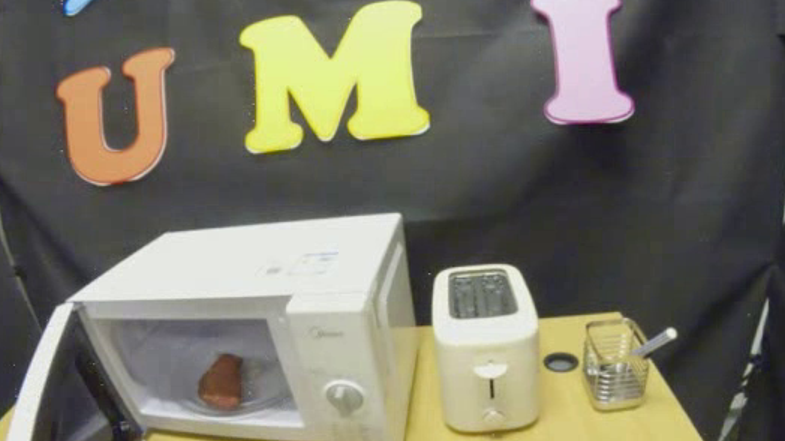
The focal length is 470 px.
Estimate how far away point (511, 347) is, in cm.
51.7
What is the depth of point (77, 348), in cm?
43.9
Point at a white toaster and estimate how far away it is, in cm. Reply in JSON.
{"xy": [481, 297], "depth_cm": 60.1}
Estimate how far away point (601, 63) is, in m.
0.767
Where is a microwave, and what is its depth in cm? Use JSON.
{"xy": [241, 335], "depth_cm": 70.6}
